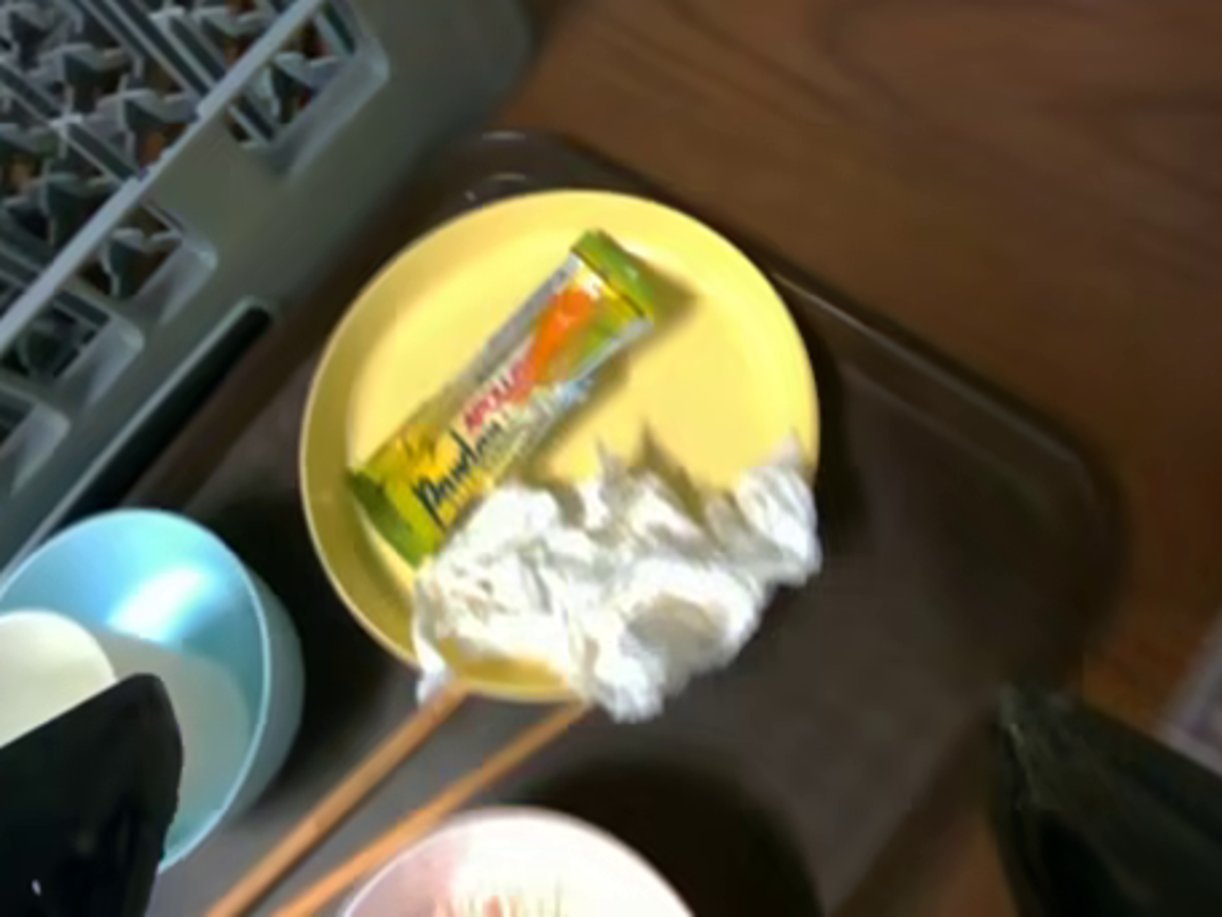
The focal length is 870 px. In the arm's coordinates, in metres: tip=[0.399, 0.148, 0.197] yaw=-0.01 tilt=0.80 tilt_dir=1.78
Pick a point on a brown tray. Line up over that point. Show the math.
Brown tray: pixel (762, 786)
Going straight down, the gripper lands at: (701, 748)
Offset right in the picture ≈ 0.018 m
Offset up in the picture ≈ -0.012 m
Picture right, in the arm's axes = (cos(yaw), sin(yaw)) = (cos(-0.01), sin(-0.01)) = (1.000, -0.010)
Picture up, in the arm's axes = (-sin(yaw), cos(yaw)) = (0.010, 1.000)
Move = offset right × picture right + offset up × picture up = 0.018 × (1.000, -0.010) + (-0.012) × (0.010, 1.000) = (0.018, -0.012) m
Target = tip + move = (0.399, 0.148) + (0.018, -0.012) = (0.417, 0.136) m
Distance to move = √(0.018² + (-0.012)²) = 0.022 m
Lined up already (within 0.02 m)? 0.022 ≥ 0.02, so no
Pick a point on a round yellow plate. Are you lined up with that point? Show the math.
Round yellow plate: pixel (708, 390)
Going straight down, the gripper lands at: (701, 748)
Offset right in the picture ≈ 0.009 m
Offset up in the picture ≈ 0.119 m
Picture right, in the arm's axes = (cos(yaw), sin(yaw)) = (cos(-0.01), sin(-0.01)) = (1.000, -0.010)
Picture up, in the arm's axes = (-sin(yaw), cos(yaw)) = (0.010, 1.000)
Move = offset right × picture right + offset up × picture up = 0.009 × (1.000, -0.010) + 0.119 × (0.010, 1.000) = (0.010, 0.119) m
Target = tip + move = (0.399, 0.148) + (0.010, 0.119) = (0.409, 0.267) m
Distance to move = √(0.010² + 0.119²) = 0.119 m
Lined up (within 0.02 m)? 0.119 ≥ 0.02, so no
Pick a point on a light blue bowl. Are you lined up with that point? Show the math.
Light blue bowl: pixel (135, 572)
Going straight down, the gripper lands at: (701, 748)
Offset right in the picture ≈ -0.203 m
Offset up in the picture ≈ 0.059 m
Picture right, in the arm's axes = (cos(yaw), sin(yaw)) = (cos(-0.01), sin(-0.01)) = (1.000, -0.010)
Picture up, in the arm's axes = (-sin(yaw), cos(yaw)) = (0.010, 1.000)
Move = offset right × picture right + offset up × picture up = -0.203 × (1.000, -0.010) + 0.059 × (0.010, 1.000) = (-0.202, 0.061) m
Target = tip + move = (0.399, 0.148) + (-0.202, 0.061) = (0.197, 0.209) m
Distance to move = √((-0.202)² + 0.061²) = 0.211 m
Lined up (within 0.02 m)? 0.211 ≥ 0.02, so no
